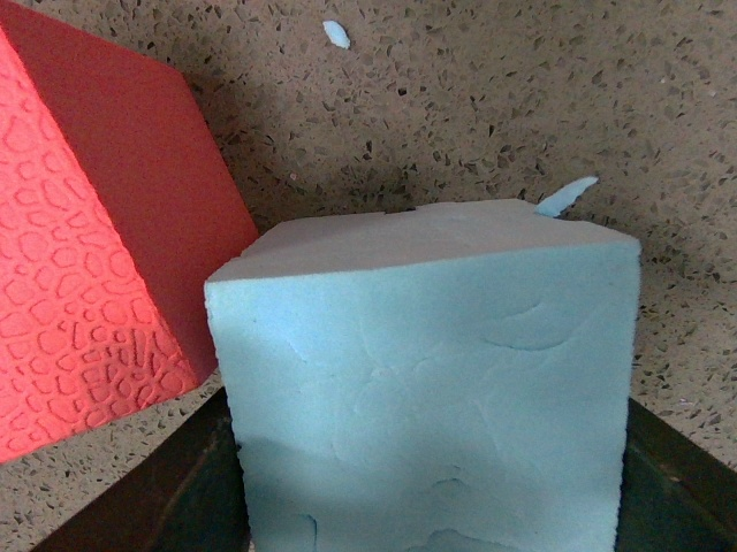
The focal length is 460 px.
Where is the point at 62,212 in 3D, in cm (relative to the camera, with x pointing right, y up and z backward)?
(-4.2, 1.0, -6.3)

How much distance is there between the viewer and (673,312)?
0.420 ft

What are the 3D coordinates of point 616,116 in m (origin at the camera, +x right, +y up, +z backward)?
(0.063, 0.042, -0.115)

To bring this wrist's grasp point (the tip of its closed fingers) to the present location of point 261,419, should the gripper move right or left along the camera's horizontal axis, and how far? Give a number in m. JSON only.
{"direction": "left", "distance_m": 0.027}

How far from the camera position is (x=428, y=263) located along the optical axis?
0.208ft

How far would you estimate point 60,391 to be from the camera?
70 millimetres

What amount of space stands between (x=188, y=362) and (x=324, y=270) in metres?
0.025

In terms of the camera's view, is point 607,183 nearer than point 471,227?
No

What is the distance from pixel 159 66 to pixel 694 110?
0.424 feet

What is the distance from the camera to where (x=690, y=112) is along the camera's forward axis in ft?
0.377

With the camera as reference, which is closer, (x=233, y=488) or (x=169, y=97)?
(x=233, y=488)

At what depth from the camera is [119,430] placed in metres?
0.138

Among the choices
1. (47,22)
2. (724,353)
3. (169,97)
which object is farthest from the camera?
(724,353)

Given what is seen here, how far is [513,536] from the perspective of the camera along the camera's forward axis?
74 millimetres

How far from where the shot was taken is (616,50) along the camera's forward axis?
0.365 ft

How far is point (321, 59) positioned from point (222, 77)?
0.025 meters

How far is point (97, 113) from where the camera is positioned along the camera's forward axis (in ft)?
0.230

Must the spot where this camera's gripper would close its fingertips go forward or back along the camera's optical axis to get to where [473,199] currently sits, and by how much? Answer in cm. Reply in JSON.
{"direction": "forward", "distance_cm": 1.9}

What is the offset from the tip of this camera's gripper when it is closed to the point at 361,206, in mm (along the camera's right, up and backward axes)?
(-12, 39, -20)

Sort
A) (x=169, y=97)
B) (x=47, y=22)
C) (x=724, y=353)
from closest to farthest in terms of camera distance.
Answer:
(x=47, y=22) < (x=169, y=97) < (x=724, y=353)

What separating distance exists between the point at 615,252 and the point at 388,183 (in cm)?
6.7

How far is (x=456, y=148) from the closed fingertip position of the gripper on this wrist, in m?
0.056

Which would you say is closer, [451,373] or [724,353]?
[451,373]

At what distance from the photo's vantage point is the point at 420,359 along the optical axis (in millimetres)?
67

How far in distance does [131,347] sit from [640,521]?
0.082 meters

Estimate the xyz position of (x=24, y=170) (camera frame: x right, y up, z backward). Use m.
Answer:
(-0.047, 0.015, -0.062)

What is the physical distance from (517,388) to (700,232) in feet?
0.299
